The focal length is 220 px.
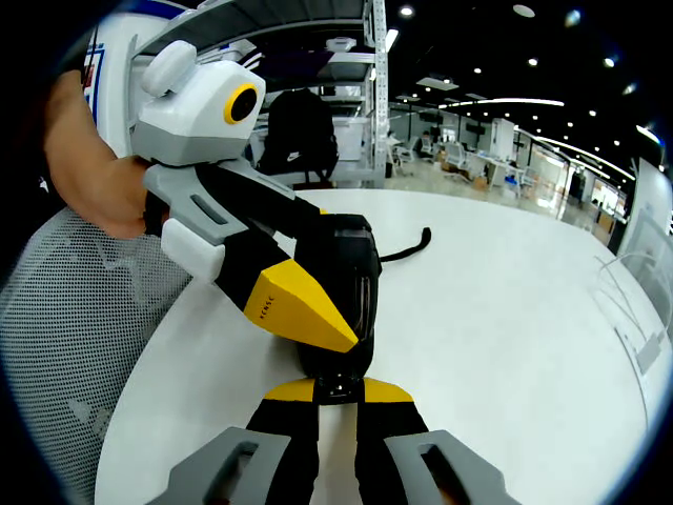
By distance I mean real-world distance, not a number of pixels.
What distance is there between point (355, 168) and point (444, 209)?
2.200 ft

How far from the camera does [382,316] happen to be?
6.92 inches

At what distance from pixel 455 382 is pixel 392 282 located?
112 mm

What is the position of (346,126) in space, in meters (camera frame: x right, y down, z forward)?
(0.033, -0.680, 0.930)

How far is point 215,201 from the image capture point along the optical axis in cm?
9.5

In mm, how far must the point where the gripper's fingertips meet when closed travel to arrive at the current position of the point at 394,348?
43

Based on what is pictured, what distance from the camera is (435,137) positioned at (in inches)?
173.94

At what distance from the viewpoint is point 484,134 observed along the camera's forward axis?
4009 mm

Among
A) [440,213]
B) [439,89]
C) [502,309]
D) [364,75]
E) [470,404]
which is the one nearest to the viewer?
[470,404]

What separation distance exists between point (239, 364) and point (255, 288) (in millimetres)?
87

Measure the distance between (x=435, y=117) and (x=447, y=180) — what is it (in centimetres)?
238.5

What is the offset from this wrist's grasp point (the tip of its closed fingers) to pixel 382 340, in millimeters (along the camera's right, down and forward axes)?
(27, -8, 30)

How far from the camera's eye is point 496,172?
3110 mm

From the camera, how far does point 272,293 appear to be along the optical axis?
8.3cm

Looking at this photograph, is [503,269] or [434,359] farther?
[503,269]

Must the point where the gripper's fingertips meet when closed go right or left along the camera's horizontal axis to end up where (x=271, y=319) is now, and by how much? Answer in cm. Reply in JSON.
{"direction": "left", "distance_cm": 3.2}

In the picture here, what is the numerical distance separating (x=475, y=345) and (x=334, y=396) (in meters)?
0.117

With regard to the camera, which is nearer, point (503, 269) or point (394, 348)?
point (394, 348)

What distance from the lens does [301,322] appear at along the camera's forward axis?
0.089m

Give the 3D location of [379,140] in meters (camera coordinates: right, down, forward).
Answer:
(0.161, -0.517, 0.799)

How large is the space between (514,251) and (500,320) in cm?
17.7

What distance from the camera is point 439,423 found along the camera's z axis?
0.100 meters

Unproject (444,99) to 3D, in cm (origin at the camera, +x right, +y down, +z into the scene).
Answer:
(258.5, -413.8, 390.1)

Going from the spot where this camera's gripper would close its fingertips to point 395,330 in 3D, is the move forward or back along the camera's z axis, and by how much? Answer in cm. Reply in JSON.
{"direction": "forward", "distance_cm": 3.7}

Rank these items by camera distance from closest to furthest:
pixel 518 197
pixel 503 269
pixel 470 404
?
pixel 470 404 → pixel 503 269 → pixel 518 197

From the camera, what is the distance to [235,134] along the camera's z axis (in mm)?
112

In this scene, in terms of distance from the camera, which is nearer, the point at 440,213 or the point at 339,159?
the point at 440,213
